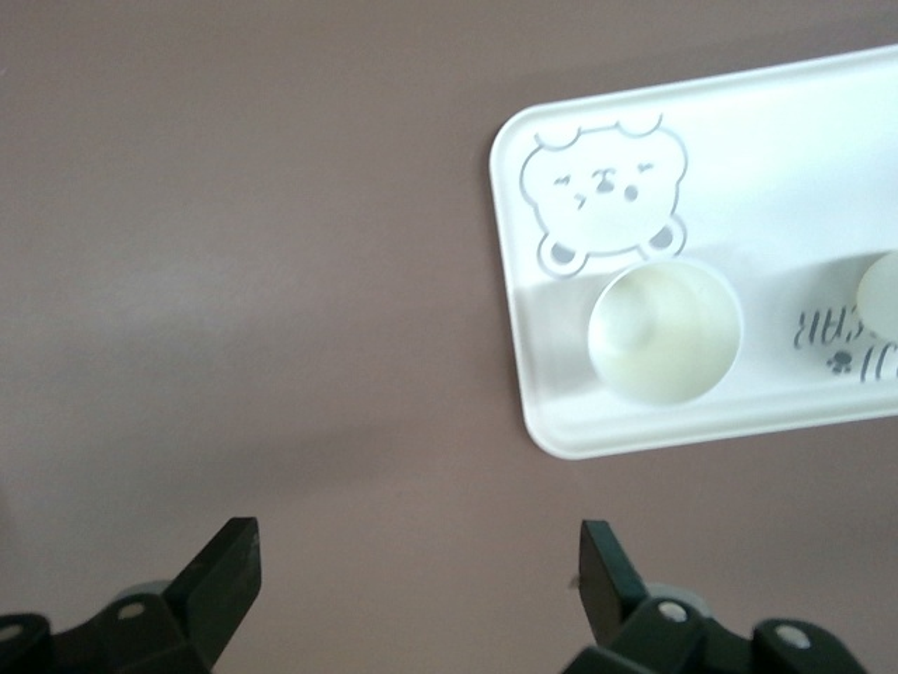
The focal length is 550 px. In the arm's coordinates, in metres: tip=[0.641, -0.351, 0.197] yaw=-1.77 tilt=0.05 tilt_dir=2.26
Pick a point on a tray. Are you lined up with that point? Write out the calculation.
Tray: at (786, 156)
Going straight down, the gripper lands at: (448, 397)
Gap right in the picture ≈ 0.210 m
Gap up in the picture ≈ 0.151 m
Picture right, in the arm's axes = (cos(yaw), sin(yaw)) = (cos(-1.77), sin(-1.77)) = (-0.198, -0.980)
Picture up, in the arm's axes = (-sin(yaw), cos(yaw)) = (0.980, -0.198)
Move = gap right * picture right + gap up * picture up = 0.210 * (-0.198, -0.980) + 0.151 * (0.980, -0.198) = (0.106, -0.236) m
Target = tip + move = (0.641, -0.351) + (0.106, -0.236) = (0.747, -0.587) m
Length of the move = sqrt(0.106^2 + (-0.236)^2) = 0.259 m
Lined up (within 0.02 m)? 0.259 >= 0.02, so no
